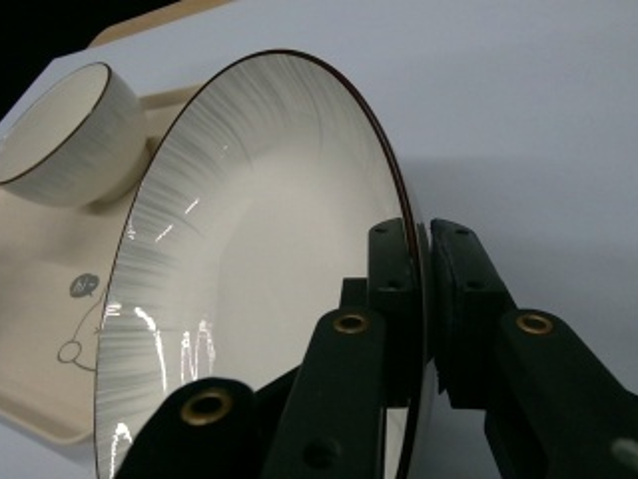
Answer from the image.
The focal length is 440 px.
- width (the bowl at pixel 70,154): 0.099 metres.
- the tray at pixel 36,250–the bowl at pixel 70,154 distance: 0.128 metres.
